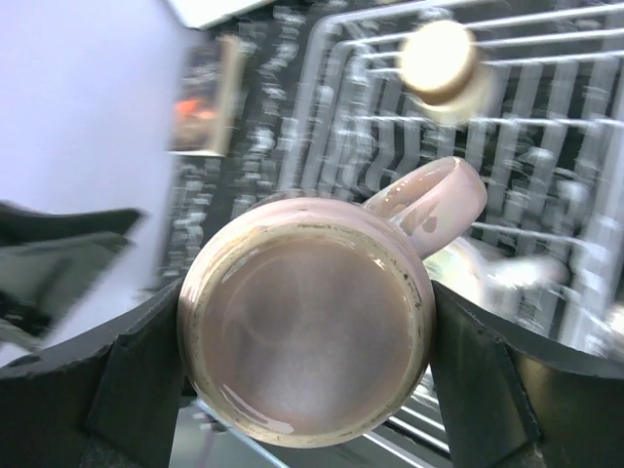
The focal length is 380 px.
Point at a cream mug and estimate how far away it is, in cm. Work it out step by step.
Position in the image: (306, 314)
Edges: (315, 198), (372, 428)
Apparent size = √((372 - 315)² + (428 - 198)²) = 237 px
Real size ≈ 7.5 cm
Distance = focal length · real size / apparent size = 380 · 7.5 / 237 = 12.0 cm
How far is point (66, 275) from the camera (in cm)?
24.4
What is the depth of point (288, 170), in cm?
59.2
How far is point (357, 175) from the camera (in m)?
0.513
